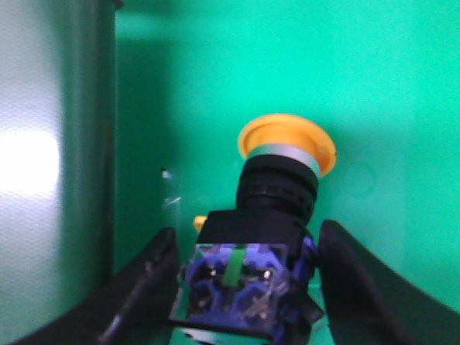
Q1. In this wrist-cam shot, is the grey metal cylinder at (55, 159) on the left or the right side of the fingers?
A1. left

